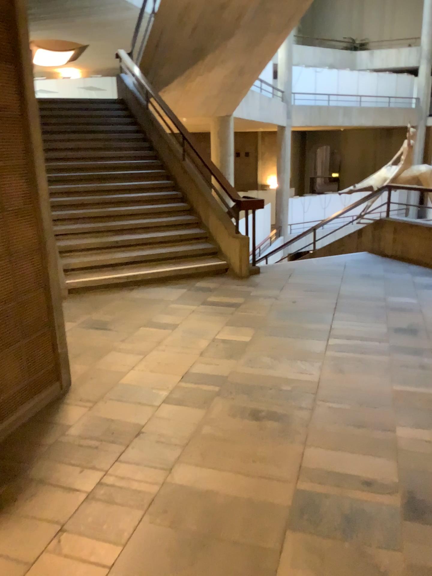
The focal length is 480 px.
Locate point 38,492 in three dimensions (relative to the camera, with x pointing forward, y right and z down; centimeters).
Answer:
(221, -82, 98)

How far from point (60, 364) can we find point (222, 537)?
1.63m

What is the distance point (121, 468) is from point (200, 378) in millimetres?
1006

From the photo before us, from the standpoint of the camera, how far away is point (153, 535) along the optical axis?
194 cm

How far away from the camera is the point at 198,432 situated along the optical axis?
2.64m

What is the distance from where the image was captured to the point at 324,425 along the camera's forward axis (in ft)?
8.71

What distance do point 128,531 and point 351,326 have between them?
2.64m

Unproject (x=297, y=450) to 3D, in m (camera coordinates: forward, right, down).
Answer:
(2.45, 0.42, 0.87)

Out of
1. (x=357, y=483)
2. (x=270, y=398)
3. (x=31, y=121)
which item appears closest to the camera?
(x=357, y=483)

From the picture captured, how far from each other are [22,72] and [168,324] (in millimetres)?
2352

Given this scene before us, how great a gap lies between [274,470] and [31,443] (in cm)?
131

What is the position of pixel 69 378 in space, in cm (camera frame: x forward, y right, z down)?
(325, -99, 66)

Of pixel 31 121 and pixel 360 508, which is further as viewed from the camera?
pixel 31 121

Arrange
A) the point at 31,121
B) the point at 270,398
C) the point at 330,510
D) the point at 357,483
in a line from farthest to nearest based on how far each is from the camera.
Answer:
1. the point at 270,398
2. the point at 31,121
3. the point at 357,483
4. the point at 330,510

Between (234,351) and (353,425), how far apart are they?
1222 mm

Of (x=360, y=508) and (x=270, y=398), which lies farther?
(x=270, y=398)

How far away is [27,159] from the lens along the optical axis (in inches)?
105

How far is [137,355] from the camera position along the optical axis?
144 inches

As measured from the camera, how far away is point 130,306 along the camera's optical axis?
4781 mm

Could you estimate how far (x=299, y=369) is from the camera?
3.33m

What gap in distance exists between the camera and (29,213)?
275 centimetres

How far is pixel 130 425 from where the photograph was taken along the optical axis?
2.72 meters

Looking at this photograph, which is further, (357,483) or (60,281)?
(60,281)
